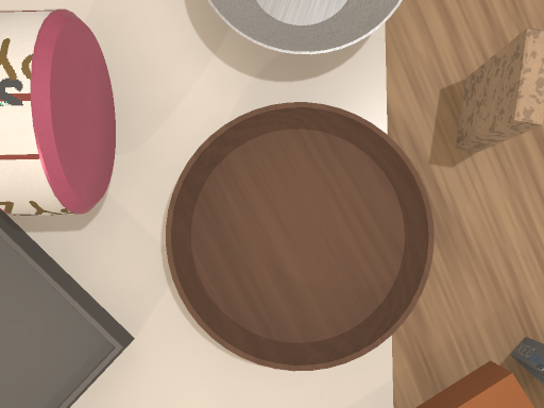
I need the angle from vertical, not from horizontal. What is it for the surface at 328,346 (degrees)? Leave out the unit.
21
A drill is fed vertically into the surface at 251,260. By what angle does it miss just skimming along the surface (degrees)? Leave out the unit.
90
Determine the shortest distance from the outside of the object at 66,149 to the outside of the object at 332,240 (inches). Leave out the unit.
1.2
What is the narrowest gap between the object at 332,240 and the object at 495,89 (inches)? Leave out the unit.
1.1
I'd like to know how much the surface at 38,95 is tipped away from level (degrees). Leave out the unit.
43
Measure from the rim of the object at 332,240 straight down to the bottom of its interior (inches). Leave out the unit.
0.7
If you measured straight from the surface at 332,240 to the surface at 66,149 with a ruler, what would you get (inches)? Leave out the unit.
5.1
